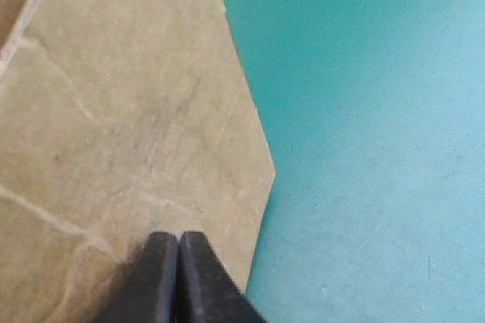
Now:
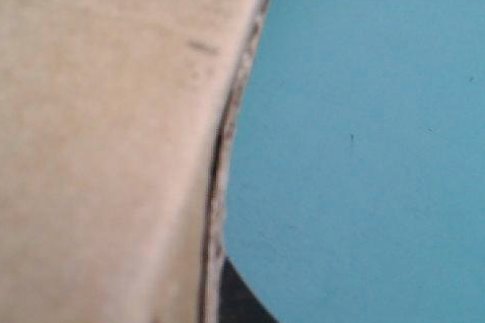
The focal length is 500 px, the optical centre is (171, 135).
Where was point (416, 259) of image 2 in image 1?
out of view
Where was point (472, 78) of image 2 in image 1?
out of view
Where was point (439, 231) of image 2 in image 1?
out of view
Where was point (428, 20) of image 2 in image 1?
out of view
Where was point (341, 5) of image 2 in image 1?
out of view
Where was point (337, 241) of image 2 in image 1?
out of view
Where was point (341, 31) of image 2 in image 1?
out of view
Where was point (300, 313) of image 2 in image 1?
out of view
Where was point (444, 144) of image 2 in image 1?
out of view
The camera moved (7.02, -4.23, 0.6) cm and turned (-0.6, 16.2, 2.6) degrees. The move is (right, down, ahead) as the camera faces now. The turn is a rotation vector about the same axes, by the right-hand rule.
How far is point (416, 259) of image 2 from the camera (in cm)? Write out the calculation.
Match in image 1: out of view, so can't triangulate
Depth by eye ≈ 26.1 cm
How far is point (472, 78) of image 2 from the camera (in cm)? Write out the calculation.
Match in image 1: out of view, so can't triangulate
Depth by eye ≈ 31.2 cm
